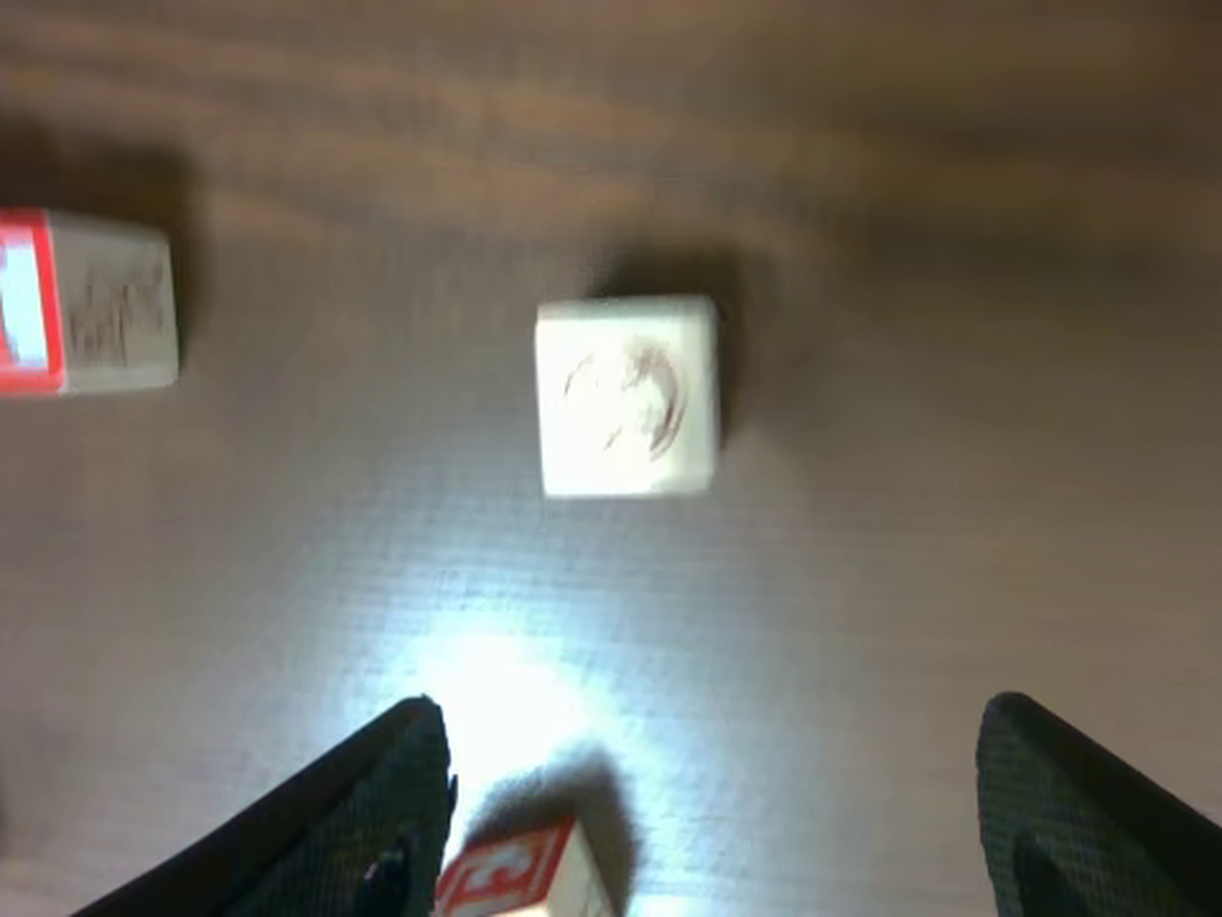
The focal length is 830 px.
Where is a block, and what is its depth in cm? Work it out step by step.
Pixel: (622, 347)
Opposite edges: (537, 400), (715, 393)
Size in the image = √((715 - 537)² + (400 - 393)²) = 178 px
Physical size ≈ 3.0 cm
Distance from the camera = focal length × physical size / size in the image = 830 × 3.0 / 178 = 14.0 cm
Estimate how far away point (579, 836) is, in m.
0.18
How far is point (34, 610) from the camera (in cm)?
18.8
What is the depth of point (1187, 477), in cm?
16.6
